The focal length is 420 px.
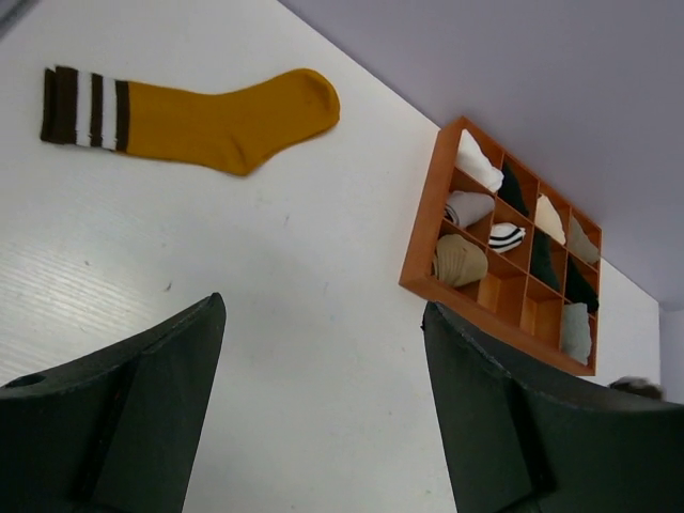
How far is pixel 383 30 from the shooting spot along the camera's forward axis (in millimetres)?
528

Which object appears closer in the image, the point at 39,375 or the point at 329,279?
the point at 39,375

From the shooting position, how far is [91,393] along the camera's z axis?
0.071m

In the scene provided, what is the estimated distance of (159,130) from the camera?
1.343 ft

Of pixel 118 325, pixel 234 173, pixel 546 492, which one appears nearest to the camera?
pixel 546 492

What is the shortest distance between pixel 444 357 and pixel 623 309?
838 mm

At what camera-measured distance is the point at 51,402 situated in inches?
2.44

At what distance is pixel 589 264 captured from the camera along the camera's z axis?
67.3cm

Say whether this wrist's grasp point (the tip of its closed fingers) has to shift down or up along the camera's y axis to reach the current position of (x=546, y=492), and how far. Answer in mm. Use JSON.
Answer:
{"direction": "down", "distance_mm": 20}

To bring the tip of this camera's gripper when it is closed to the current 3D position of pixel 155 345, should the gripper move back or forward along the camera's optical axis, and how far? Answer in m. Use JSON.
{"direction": "back", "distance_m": 0.052}

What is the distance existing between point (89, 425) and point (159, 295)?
334 millimetres

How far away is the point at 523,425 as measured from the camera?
0.227ft

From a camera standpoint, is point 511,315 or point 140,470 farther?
point 511,315

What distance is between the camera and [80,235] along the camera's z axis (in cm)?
36.0

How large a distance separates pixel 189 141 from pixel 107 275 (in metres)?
0.154

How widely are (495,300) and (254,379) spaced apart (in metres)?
0.369

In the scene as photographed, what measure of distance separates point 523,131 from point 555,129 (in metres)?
0.042

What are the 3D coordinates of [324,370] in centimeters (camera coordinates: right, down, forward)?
(-1.7, 11.9, 44.8)

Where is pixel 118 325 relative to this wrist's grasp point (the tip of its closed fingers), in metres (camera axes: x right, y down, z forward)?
(-0.187, 0.040, 0.210)

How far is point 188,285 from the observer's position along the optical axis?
39.7 centimetres

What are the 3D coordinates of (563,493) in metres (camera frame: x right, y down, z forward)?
(0.033, 0.035, 0.062)

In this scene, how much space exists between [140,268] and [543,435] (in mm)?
381

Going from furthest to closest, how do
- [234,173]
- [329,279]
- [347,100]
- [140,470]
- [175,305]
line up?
[347,100], [329,279], [234,173], [175,305], [140,470]

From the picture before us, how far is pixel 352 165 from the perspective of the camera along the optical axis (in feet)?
1.735

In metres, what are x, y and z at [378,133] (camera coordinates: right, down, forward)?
(0.052, -0.171, 0.565)

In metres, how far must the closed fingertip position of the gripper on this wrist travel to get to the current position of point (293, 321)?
0.301

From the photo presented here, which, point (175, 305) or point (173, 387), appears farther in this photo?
point (175, 305)
